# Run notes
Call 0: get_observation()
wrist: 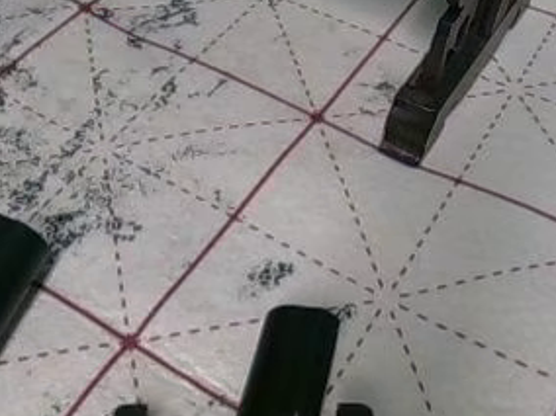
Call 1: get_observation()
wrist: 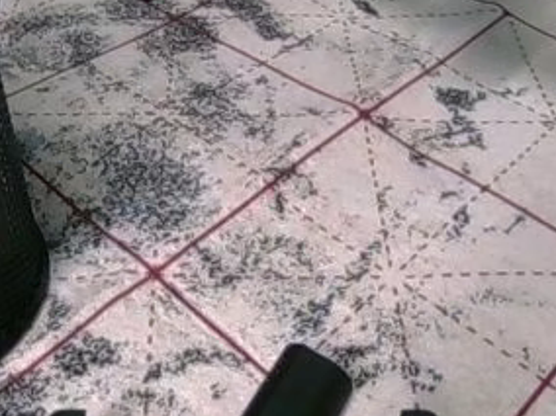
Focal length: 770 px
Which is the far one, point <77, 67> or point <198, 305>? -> Point <77, 67>.
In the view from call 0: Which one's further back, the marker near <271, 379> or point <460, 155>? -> Point <460, 155>.
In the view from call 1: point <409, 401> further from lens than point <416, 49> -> Nope.
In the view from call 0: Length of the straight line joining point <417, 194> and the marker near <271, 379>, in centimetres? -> Approximately 8.4 cm.
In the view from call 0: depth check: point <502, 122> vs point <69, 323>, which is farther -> Point <502, 122>.
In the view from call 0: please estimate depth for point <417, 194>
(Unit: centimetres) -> Approximately 23.3 cm.
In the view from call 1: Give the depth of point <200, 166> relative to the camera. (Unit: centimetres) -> Approximately 25.5 cm.
